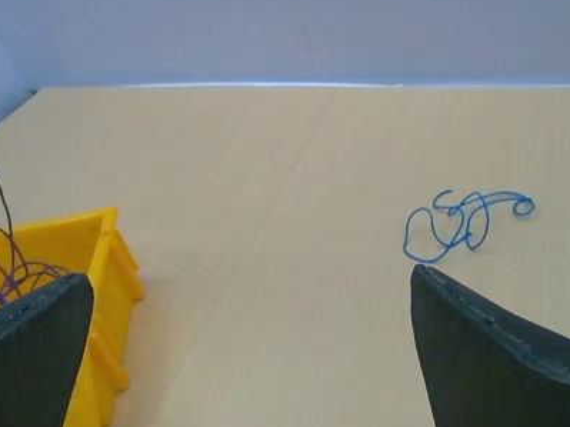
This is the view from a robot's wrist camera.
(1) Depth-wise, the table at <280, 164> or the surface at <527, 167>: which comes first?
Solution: the surface at <527, 167>
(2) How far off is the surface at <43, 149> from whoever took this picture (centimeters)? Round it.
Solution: roughly 73 centimeters
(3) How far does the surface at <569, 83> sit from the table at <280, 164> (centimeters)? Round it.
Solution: roughly 31 centimeters
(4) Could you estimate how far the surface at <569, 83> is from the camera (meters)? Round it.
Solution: roughly 0.60 meters
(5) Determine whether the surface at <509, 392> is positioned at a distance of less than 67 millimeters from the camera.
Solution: no
